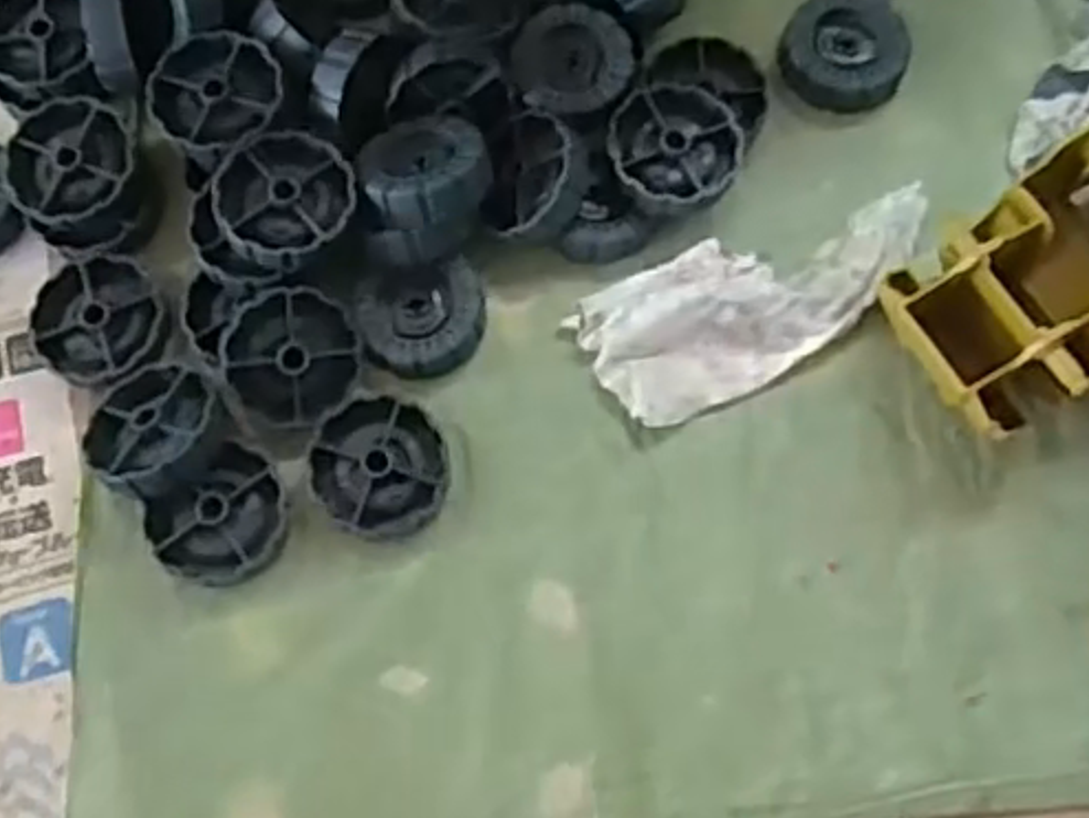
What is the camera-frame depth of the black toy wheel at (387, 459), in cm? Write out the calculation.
Edge pixels: (381, 395), (381, 540)
Physical size across the line of sight: about 4.1 cm
Apparent size = 540 - 395 = 145 px
Focal length: about 1280 px
Depth = focal length * physical size / apparent size = 1280 * 4.1 / 145 = 36.2 cm
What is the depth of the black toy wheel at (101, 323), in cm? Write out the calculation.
Edge pixels: (29, 323), (173, 323)
Physical size across the line of sight: about 4.2 cm
Apparent size = 173 - 29 = 144 px
Depth = focal length * physical size / apparent size = 1280 * 4.2 / 144 = 37.3 cm
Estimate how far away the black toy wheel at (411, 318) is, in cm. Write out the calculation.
Edge pixels: (352, 316), (486, 316)
Physical size across the line of sight: about 3.9 cm
Apparent size = 486 - 352 = 134 px
Depth = focal length * physical size / apparent size = 1280 * 3.9 / 134 = 37.3 cm
